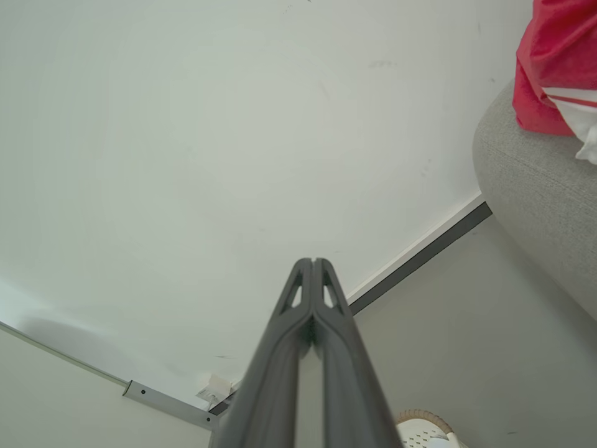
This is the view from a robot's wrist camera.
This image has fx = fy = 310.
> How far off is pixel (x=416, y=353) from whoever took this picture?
62.7 centimeters
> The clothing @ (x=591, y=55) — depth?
16.9 centimeters
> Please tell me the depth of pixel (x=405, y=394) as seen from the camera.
58.6 centimeters
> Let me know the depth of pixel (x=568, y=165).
24.0 centimeters
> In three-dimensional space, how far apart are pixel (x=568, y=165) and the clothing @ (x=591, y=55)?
10.2 centimeters
